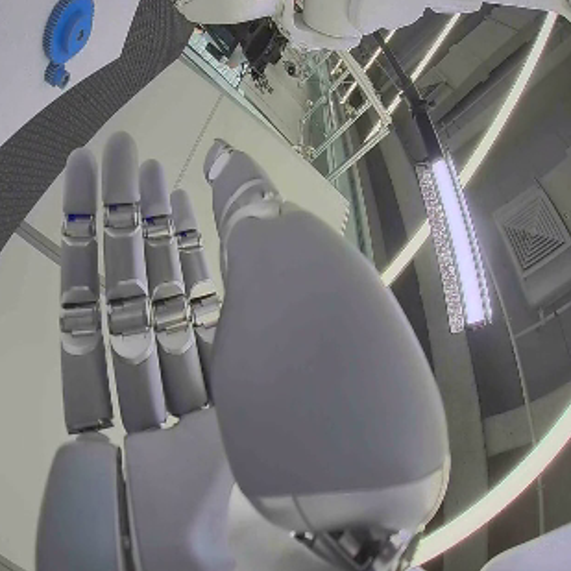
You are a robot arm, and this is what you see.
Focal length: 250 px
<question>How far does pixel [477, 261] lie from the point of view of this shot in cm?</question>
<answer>Depth: 52.1 centimeters.</answer>
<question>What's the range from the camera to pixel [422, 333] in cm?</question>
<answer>224.7 centimeters or so.</answer>
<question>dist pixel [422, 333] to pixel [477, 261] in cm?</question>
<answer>That's roughly 196.9 centimeters.</answer>
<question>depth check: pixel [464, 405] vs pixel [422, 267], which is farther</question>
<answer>The more distant is pixel [422, 267].</answer>
